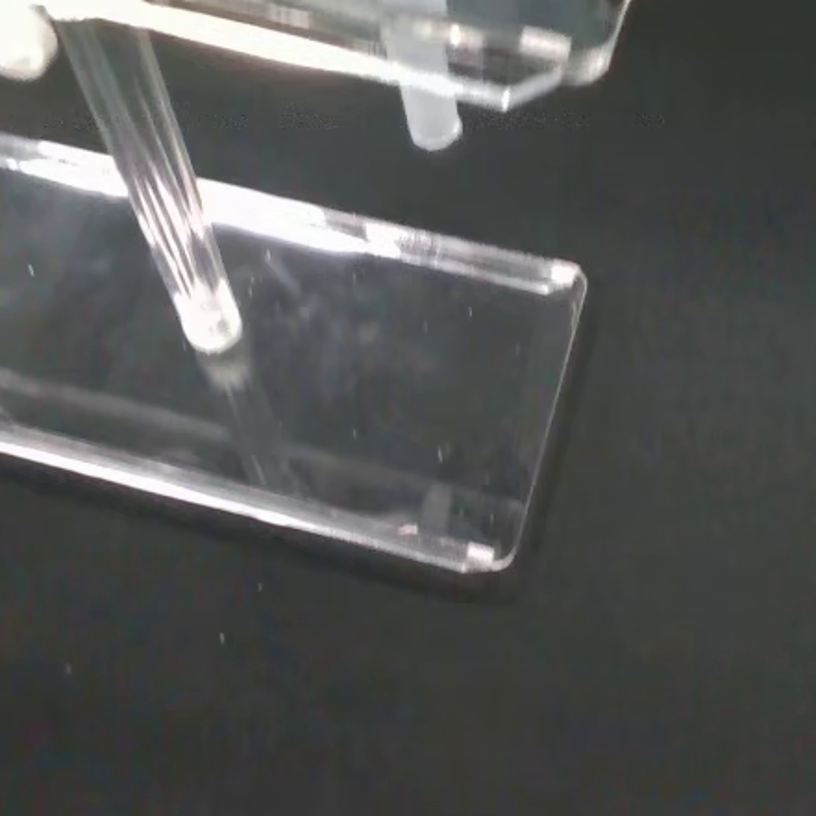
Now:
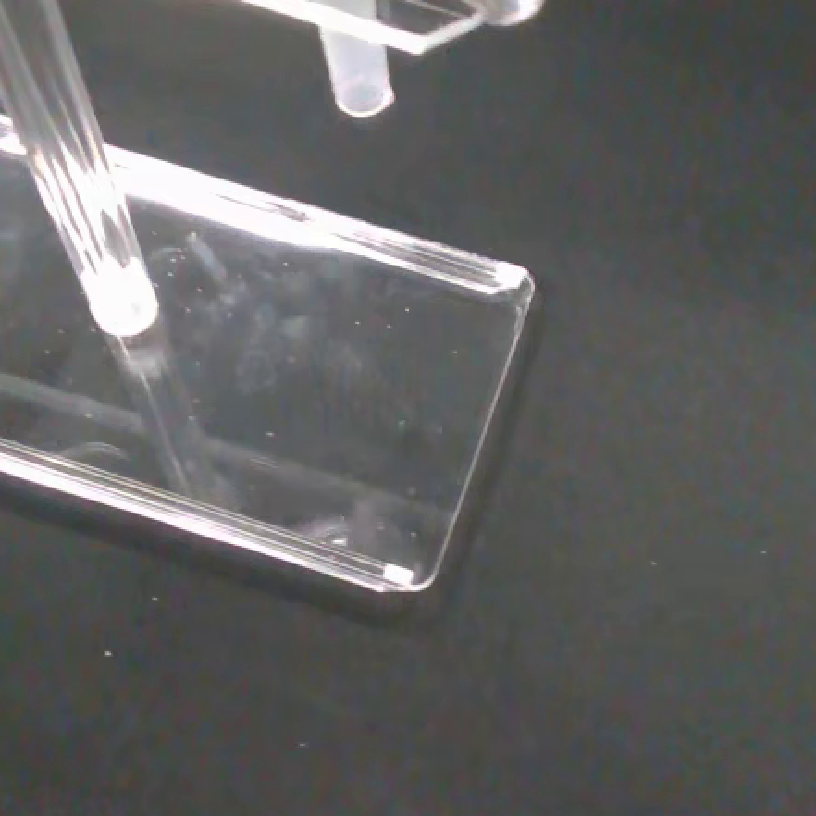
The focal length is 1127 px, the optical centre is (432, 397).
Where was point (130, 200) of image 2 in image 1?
[213, 227]
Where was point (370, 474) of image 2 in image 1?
[447, 465]
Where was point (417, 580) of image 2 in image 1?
[498, 557]
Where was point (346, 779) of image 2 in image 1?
[446, 744]
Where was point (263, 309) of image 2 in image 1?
[337, 320]
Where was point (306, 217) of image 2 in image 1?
[370, 232]
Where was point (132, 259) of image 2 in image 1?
[220, 281]
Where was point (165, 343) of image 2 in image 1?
[248, 356]
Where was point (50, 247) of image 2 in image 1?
[143, 273]
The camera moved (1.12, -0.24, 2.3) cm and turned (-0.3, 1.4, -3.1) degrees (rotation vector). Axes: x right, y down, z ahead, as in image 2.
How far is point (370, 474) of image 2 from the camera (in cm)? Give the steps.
Match in image 1: (447, 465)
Lens distortion: small
With the camera's turn undone = (447, 465) rotated by (0.3, -1.4, 3.1) degrees = (416, 459)
Disparity in x = 416 - 370 = 46 px
Pixels from centre = 416 - 432 = -16 px
Depth = (focal length * move right - pixels from centre * move ahead) / disparity = (1127 * 1.12 - (-16) * 2.3) / 46 = (1262.24 - (-36.8)) / 46 = 1299.04 / 46 = 28.2 cm
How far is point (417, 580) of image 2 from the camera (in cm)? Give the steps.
Match in image 1: (498, 557)
Lens distortion: small
With the camera's turn undone = (498, 557) rotated by (0.3, -1.4, 3.1) degrees = (462, 553)
Disparity in x = 462 - 417 = 45 px
Pixels from centre = 462 - 432 = 30 px
Depth = (focal length * move right - pixels from centre * move ahead) / disparity = (1127 * 1.12 - 30 * 2.3) / 45 = (1262.24 - 69) / 45 = 1193.24 / 45 = 26.5 cm
